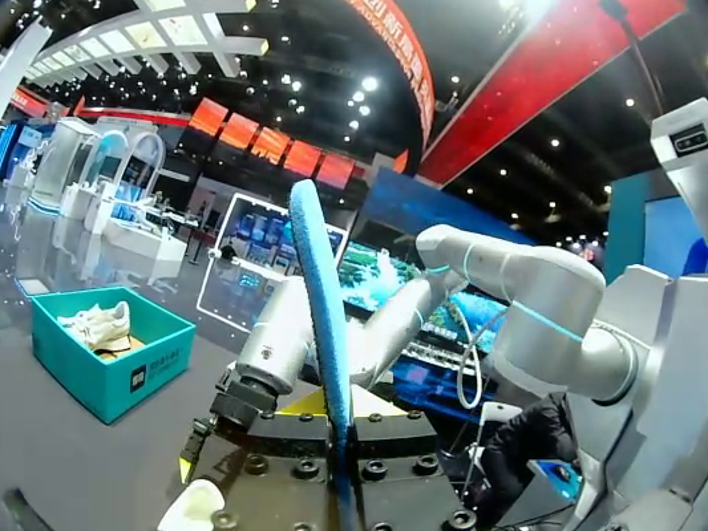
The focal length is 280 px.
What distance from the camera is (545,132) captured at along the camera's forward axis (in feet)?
11.502

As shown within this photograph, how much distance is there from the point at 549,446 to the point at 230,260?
20.483 feet

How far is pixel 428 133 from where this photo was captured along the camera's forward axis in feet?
16.337

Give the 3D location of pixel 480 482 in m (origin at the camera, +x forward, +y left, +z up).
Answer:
(1.133, -0.734, -1.232)

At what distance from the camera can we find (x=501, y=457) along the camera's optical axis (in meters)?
1.081

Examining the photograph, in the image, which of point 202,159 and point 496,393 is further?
point 202,159

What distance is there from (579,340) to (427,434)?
1.042 feet

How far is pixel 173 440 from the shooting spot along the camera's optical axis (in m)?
0.380

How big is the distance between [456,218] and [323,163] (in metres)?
4.498

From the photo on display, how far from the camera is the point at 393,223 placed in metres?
2.557

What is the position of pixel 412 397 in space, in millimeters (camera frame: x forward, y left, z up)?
(2294, -529, -1182)

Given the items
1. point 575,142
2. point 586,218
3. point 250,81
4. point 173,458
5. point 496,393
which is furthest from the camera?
point 250,81

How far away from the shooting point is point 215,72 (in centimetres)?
464.6

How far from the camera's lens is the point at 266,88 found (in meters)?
5.360

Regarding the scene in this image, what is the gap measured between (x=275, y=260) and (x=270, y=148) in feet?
8.977

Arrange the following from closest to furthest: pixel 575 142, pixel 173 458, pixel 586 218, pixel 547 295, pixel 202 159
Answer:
pixel 547 295 → pixel 173 458 → pixel 575 142 → pixel 586 218 → pixel 202 159

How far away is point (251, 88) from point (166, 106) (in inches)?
104.64

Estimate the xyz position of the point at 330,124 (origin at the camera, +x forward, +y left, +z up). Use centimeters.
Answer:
(600.0, 55.6, 332.6)

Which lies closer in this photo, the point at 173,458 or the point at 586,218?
the point at 173,458

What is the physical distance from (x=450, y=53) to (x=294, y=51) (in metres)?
2.852

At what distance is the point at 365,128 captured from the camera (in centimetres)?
576.8

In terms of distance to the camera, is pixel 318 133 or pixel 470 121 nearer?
pixel 470 121

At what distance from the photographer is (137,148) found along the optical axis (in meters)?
4.273
